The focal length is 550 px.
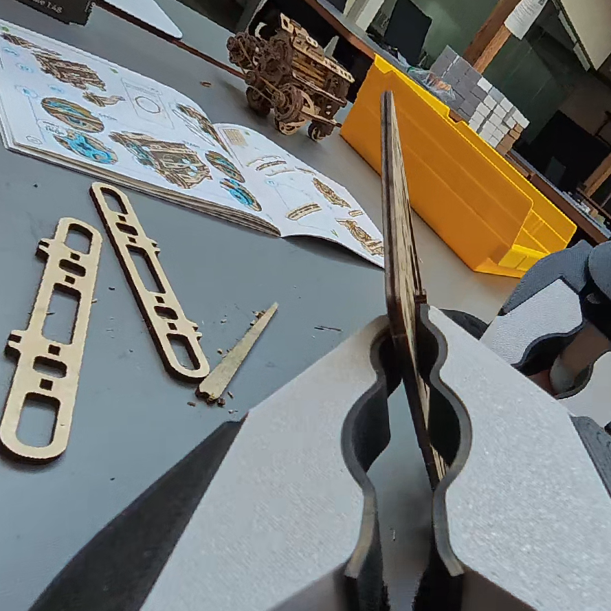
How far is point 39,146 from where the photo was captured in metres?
0.300

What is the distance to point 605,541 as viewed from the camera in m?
0.064

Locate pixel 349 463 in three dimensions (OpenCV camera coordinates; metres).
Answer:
(0.008, 0.025, 0.084)

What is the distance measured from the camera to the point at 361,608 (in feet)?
0.235

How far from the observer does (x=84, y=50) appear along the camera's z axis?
442 millimetres

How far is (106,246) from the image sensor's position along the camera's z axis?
0.271 m

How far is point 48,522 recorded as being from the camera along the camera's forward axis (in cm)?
15.6

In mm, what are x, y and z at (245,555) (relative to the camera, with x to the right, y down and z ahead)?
(-7, 33, 72)

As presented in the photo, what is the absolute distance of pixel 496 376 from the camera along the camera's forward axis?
0.326 ft

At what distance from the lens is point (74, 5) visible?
454 millimetres

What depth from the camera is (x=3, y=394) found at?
0.182 meters
